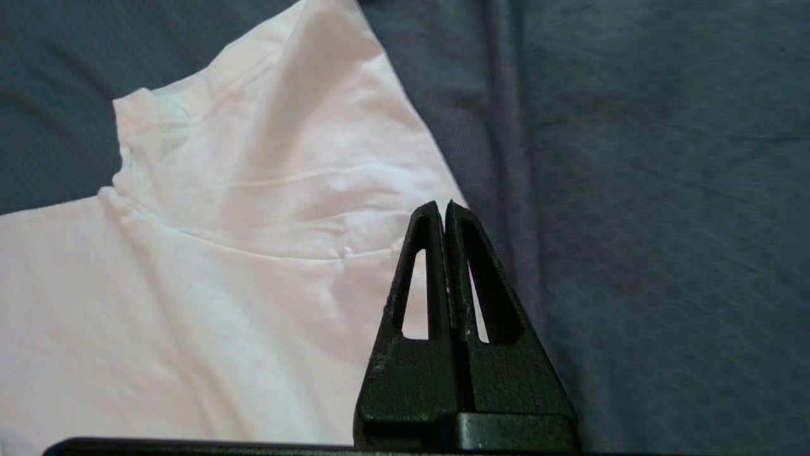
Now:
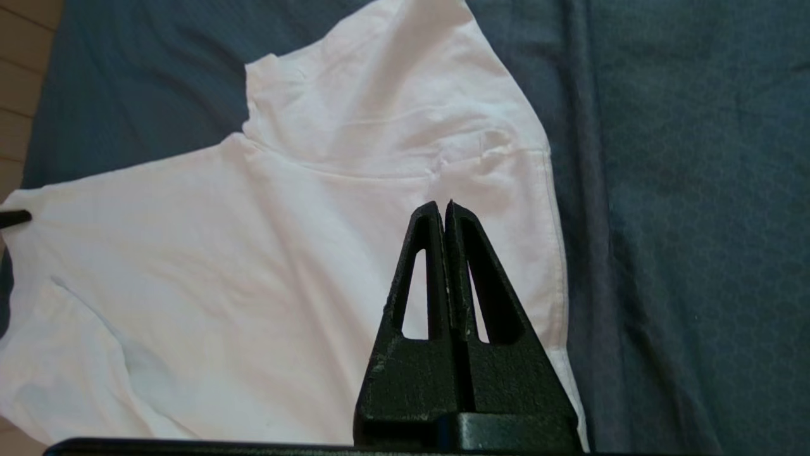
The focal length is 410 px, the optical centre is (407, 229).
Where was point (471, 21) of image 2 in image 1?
[379, 56]
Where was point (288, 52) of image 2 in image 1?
[168, 82]
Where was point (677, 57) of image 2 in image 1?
[631, 115]
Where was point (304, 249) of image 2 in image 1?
[192, 346]
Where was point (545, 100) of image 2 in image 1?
[471, 167]
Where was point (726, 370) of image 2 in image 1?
out of view
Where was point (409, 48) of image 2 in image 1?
[305, 89]
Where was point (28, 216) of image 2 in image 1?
out of view
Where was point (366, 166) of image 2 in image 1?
[262, 239]
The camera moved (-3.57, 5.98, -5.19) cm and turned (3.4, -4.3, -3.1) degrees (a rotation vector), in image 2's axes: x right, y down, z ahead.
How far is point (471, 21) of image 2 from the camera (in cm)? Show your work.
Match in image 1: (379, 56)
Lens distortion: small
With the camera's turn undone = (379, 56) rotated by (-3.4, 4.3, 3.1) degrees = (419, 84)
Parallax in y = 84 − 21 = 63 px
Pixels from centre = 84 − 229 = -145 px
Depth = (focal length × move down − pixels from centre × move ahead) ÷ parallax = (410 × 5.98 − (-145) × (-5.19)) ÷ 63 = (2451.8 − 752.55) ÷ 63 = 1699.25 ÷ 63 = 27.0 cm
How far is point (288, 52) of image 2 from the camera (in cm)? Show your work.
Match in image 1: (168, 82)
Lens distortion: small
With the camera's turn undone = (168, 82) rotated by (-3.4, 4.3, 3.1) degrees = (219, 103)
Parallax in x = 219 − 288 = -69 px
Pixels from centre = 219 − 407 = -188 px
Depth = (focal length × move right − pixels from centre × move ahead) ÷ parallax = (410 × (-3.57) − (-188) × (-5.19)) ÷ (-69) = (-1463.7 − 975.72) ÷ (-69) = -2439.42 ÷ (-69) = 35.4 cm
